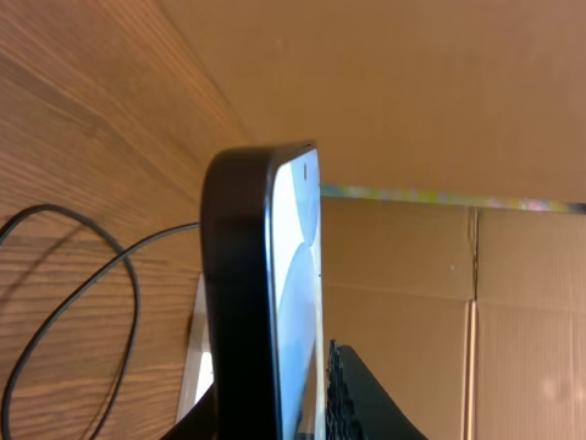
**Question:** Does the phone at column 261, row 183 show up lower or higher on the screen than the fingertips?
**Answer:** higher

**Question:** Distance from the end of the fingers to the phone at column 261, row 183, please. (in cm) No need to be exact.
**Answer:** 6

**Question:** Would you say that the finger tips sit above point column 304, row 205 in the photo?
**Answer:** no

